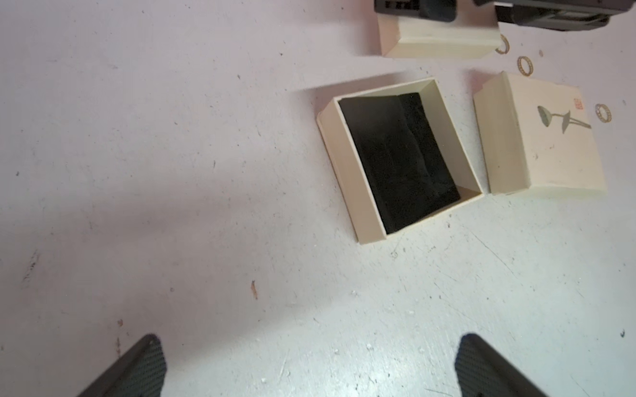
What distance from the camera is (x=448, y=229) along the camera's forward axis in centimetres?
24.2

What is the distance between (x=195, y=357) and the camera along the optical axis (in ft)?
0.55

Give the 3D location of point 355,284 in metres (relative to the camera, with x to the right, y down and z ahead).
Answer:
(0.023, 0.050, 0.207)

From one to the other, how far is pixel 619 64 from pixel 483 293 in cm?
34.7

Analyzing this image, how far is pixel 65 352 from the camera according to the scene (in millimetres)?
150

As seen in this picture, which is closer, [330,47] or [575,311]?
[330,47]

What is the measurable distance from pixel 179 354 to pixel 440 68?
0.27 m

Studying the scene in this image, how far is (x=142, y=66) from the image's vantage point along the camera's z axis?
0.603ft

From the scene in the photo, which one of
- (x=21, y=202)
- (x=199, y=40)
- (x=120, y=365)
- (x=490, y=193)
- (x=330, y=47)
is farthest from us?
(x=490, y=193)

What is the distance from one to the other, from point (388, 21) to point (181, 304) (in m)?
0.21

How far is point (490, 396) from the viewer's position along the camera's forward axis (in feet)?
0.28

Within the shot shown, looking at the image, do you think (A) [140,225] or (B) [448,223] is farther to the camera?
(B) [448,223]

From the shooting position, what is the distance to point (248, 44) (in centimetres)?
21.1

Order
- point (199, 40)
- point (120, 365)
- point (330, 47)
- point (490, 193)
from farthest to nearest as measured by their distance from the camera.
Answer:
point (490, 193), point (330, 47), point (199, 40), point (120, 365)

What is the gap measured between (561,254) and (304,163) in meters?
0.23

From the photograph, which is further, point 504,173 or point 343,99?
point 504,173

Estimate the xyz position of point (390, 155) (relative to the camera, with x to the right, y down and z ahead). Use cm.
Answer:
(4.8, -2.7, 21.4)

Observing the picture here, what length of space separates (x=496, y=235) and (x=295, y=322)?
0.17m

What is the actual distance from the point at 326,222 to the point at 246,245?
0.05 metres

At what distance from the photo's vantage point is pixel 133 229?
168 mm

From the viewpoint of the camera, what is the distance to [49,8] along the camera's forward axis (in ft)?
0.56

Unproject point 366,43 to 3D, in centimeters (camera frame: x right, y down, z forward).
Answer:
(3.8, -11.5, 24.8)

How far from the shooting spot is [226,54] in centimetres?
20.4
